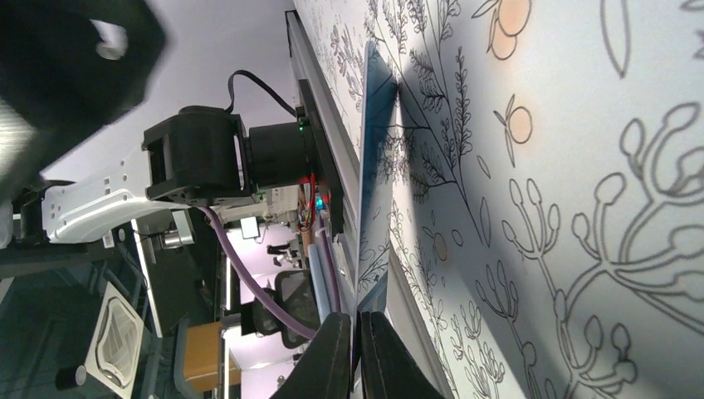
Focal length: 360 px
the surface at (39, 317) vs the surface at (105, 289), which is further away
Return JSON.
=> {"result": "surface at (105, 289)"}
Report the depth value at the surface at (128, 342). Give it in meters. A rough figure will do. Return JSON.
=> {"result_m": 3.8}
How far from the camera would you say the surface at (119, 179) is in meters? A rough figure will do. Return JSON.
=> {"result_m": 0.3}
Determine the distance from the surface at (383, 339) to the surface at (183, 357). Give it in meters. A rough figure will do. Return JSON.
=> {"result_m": 5.2}
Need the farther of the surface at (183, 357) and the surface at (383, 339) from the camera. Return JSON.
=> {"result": "surface at (183, 357)"}
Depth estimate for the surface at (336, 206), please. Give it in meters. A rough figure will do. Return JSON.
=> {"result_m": 0.3}
